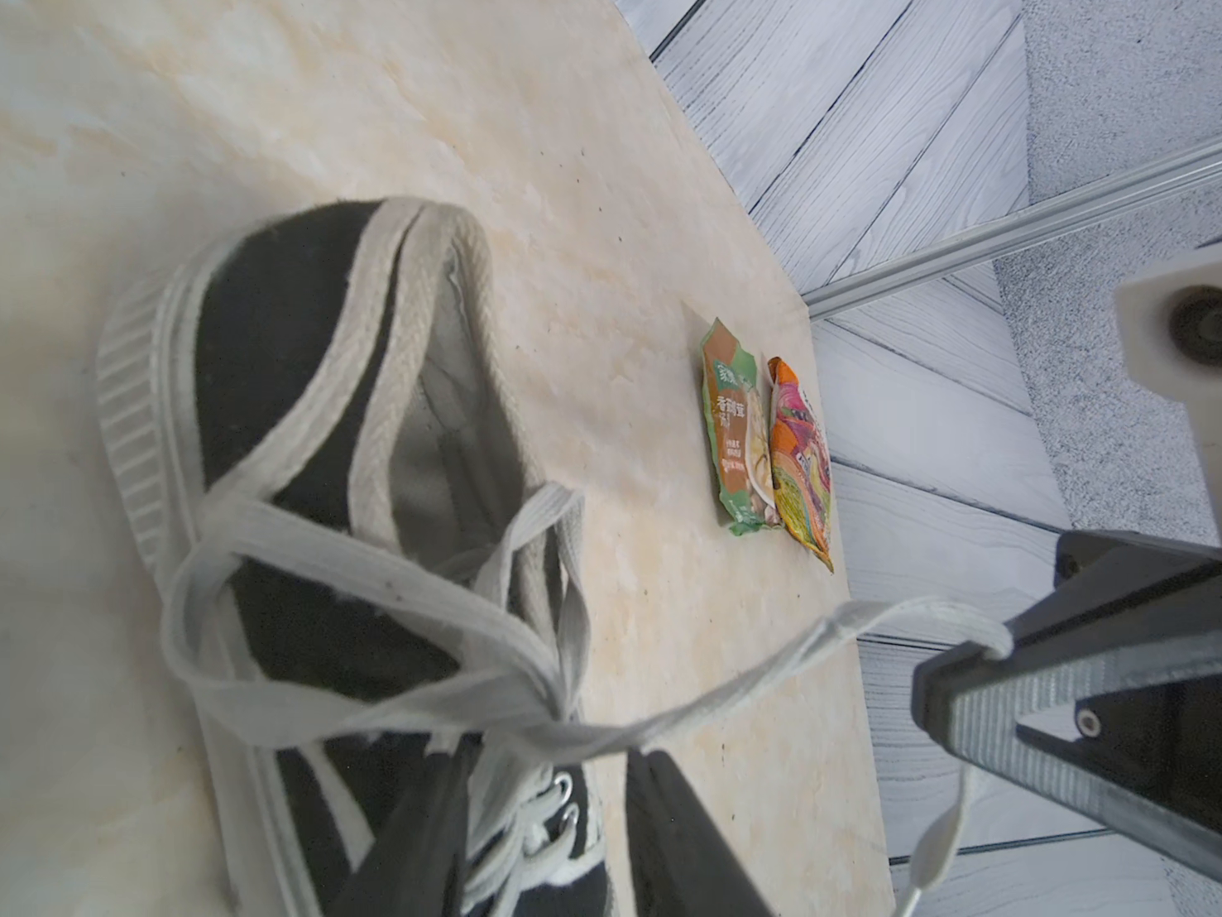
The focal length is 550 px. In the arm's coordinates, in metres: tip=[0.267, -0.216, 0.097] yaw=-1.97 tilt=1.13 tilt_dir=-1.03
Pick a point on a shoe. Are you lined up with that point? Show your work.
Shoe: at (311, 422)
Where the gripper would land if lowered straight down: (533, 765)
Error right in the image: about -0.037 m
Error up in the image: about 0.053 m
Image right, in the arm's axes = (cos(yaw), sin(yaw)) = (cos(-1.97), sin(-1.97)) = (-0.389, -0.921)
Image up, in the arm's axes = (-sin(yaw), cos(yaw)) = (0.921, -0.389)
Move = error right * image right + error up * image up = -0.037 * (-0.389, -0.921) + 0.053 * (0.921, -0.389) = (0.063, 0.013) m
Target = tip + move = (0.267, -0.216) + (0.063, 0.013) = (0.330, -0.203) m
Length of the move = sqrt(0.063^2 + 0.013^2) = 0.064 m
Lined up (within 0.02 m)? 0.064 >= 0.02, so no
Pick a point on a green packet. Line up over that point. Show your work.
Green packet: at (730, 387)
Where the gripper would land if lowered straight down: (533, 765)
Error right in the image: about 0.304 m
Error up in the image: about 0.199 m
Image right, in the arm's axes = (cos(yaw), sin(yaw)) = (cos(-1.97), sin(-1.97)) = (-0.389, -0.921)
Image up, in the arm's axes = (-sin(yaw), cos(yaw)) = (0.921, -0.389)
Move = error right * image right + error up * image up = 0.304 * (-0.389, -0.921) + 0.199 * (0.921, -0.389) = (0.065, -0.357) m
Target = tip + move = (0.267, -0.216) + (0.065, -0.357) = (0.332, -0.573) m
Length of the move = sqrt(0.065^2 + (-0.357)^2) = 0.363 m
Lined up already (within 0.02 m)? 0.363 >= 0.02, so no
